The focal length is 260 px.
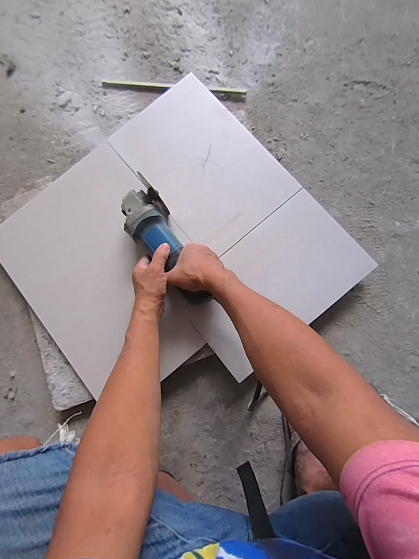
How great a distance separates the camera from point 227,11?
2.058ft

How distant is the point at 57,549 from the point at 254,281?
0.44 m

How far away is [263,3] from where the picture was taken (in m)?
0.62

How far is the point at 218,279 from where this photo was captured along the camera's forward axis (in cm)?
39.3

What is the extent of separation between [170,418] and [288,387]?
1.223 ft

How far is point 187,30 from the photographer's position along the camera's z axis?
0.63m

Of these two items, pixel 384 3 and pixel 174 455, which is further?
pixel 384 3

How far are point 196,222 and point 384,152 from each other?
0.44 meters

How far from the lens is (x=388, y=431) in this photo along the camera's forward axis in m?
0.19

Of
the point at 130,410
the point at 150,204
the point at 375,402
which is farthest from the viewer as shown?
the point at 150,204

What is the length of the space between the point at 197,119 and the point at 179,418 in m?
0.64

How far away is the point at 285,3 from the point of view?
2.025ft

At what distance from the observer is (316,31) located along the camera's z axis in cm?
60.5

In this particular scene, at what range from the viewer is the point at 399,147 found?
22.44 inches

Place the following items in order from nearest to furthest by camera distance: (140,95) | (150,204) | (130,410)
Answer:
(130,410) → (150,204) → (140,95)

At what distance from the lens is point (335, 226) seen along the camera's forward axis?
522 mm

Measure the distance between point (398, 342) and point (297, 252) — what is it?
0.28 meters

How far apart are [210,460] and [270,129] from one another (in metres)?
0.73

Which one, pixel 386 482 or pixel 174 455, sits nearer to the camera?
pixel 386 482

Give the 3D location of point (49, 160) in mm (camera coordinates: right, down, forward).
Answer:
(-385, -287, 625)

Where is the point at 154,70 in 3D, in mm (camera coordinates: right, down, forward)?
(-132, -507, 630)

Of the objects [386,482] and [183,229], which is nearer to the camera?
[386,482]

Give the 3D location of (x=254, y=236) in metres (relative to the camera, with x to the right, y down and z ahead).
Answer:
(0.092, -0.087, 0.531)
